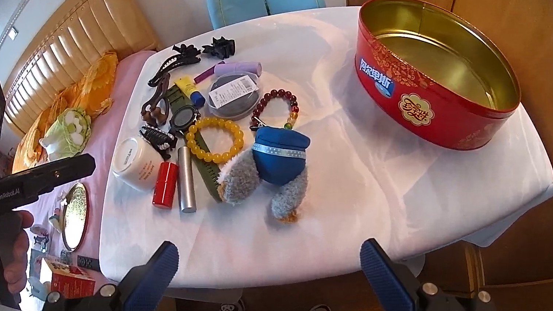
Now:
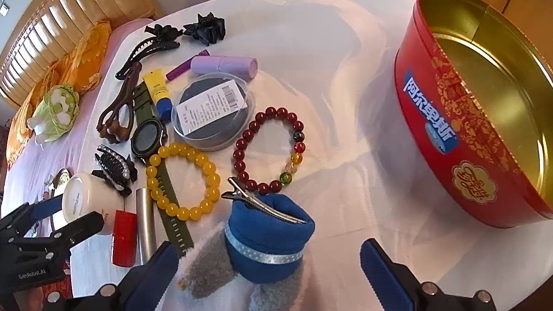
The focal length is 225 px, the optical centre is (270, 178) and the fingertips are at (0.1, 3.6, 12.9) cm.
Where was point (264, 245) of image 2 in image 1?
[280, 144]
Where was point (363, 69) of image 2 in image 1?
[333, 63]
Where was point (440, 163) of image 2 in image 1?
[390, 105]
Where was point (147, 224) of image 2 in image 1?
[187, 172]
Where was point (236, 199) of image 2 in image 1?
[259, 128]
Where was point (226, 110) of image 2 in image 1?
[245, 92]
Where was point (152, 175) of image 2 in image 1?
[191, 138]
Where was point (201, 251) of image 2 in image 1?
[237, 160]
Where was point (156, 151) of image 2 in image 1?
[193, 123]
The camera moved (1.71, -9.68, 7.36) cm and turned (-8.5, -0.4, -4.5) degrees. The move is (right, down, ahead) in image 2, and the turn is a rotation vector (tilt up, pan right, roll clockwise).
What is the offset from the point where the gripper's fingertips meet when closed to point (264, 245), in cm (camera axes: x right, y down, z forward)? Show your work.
In image 1: (280, 144)
Lens distortion: small
Without the rotation = (280, 144) rotated by (8.5, 0.4, 4.5) degrees = (286, 110)
Parallax in y = 110 − 245 = -135 px
Pixels from centre = 110 − 178 = -68 px
Depth = (focal length × move down − pixels from centre × move ahead) / parallax = (225 × (-9.68) − (-68) × 7.36) / (-135) = (-2178 − (-500.48)) / (-135) = -1677.52 / (-135) = 12.4 cm
Right of the camera = (x − centre x) × depth / focal length = (264 − 270) × 12.4 / 225 = -0.3 cm
Down from the camera = (y − centre y) × depth / focal length = (245 − 178) × 12.4 / 225 = 3.7 cm
Offset = (right, down, depth) − fingertips = (-0.3, 3.7, 12.4) − (0.1, 3.6, 12.9) = (-0.4, 0.1, -0.5) cm
If I closed now, would that point be between the fingertips? yes
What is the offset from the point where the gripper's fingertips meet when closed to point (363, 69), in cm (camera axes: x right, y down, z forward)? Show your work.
In image 1: (333, 63)
Lens distortion: too large to triangulate
Estimated depth ≈ 19.7 cm
Right of the camera ≈ 9.5 cm
Down from the camera ≈ -11.2 cm
Offset = (right, down, depth) − fingertips = (9.5, -11.2, 19.7) − (0.1, 3.6, 12.9) = (9.4, -14.8, 6.8) cm
If I closed now, would that point be between the fingertips? no
